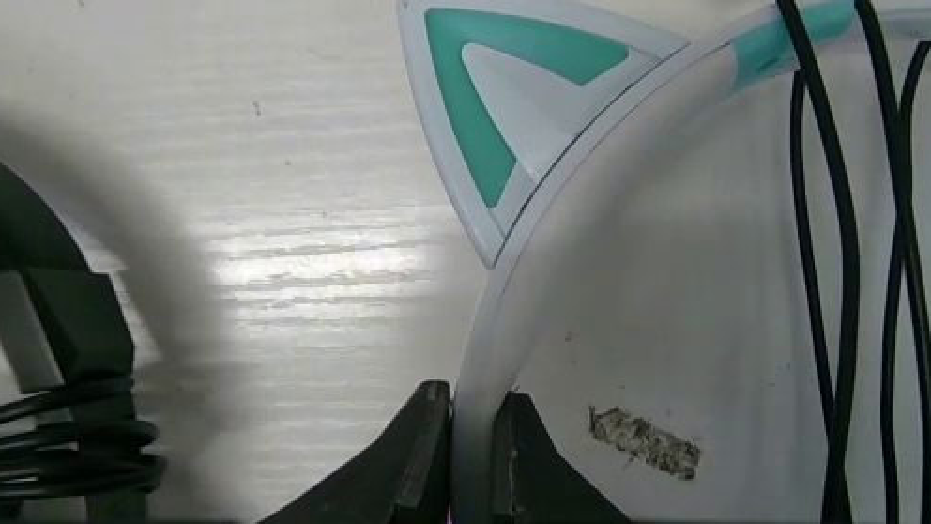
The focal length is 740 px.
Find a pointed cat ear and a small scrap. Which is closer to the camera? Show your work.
Pointed cat ear: at (515, 72), depth ≈ 13.4 cm
Small scrap: at (627, 432), depth ≈ 18.5 cm
Comparison: 13.4 < 18.5
Answer: pointed cat ear
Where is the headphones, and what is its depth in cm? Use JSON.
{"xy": [51, 310], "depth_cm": 14.3}
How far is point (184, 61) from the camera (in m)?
0.172
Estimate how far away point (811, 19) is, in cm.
13.0
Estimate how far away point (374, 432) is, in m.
0.185
